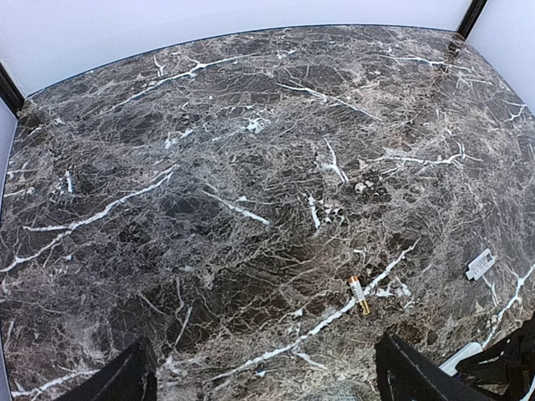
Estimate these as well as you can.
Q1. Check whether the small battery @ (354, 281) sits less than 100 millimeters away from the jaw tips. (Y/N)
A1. N

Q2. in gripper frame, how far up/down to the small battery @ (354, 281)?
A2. 103 millimeters down

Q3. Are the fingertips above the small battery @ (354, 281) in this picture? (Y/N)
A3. N

